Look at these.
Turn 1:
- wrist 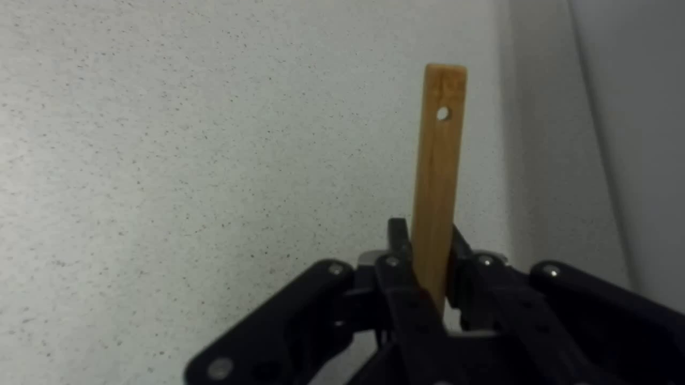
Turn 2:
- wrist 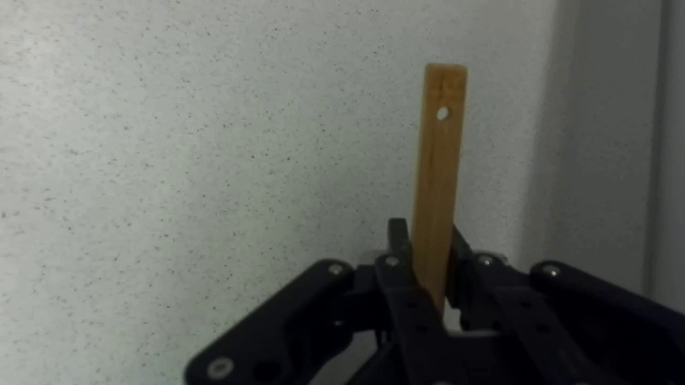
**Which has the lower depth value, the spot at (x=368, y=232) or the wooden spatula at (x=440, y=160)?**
the wooden spatula at (x=440, y=160)

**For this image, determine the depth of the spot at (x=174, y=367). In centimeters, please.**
around 25.3 cm

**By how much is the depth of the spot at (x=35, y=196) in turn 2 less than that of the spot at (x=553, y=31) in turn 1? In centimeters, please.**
38.2 cm

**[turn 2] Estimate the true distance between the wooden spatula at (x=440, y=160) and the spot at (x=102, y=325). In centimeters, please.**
around 22.6 cm

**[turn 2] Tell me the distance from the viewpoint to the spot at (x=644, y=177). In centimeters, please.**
around 41.3 cm

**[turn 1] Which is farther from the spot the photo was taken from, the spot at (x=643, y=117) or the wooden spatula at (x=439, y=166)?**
the spot at (x=643, y=117)

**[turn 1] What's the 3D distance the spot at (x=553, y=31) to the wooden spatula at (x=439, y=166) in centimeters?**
around 61.0 cm

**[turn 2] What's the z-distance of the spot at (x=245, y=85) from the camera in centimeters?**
around 29.2 cm

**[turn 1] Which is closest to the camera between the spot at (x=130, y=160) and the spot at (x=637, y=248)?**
the spot at (x=130, y=160)

